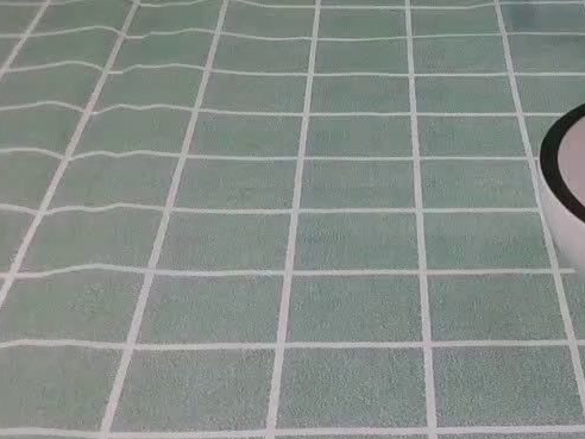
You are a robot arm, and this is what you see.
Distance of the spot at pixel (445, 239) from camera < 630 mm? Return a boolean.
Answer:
True
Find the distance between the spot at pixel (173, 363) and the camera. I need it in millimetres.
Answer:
343 mm.
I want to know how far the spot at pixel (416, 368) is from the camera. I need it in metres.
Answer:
0.334 m.
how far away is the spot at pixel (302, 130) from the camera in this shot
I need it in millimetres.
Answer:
462 mm.
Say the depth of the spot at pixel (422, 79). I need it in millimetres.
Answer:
499 mm.
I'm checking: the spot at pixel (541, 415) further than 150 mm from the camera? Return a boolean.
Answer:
True
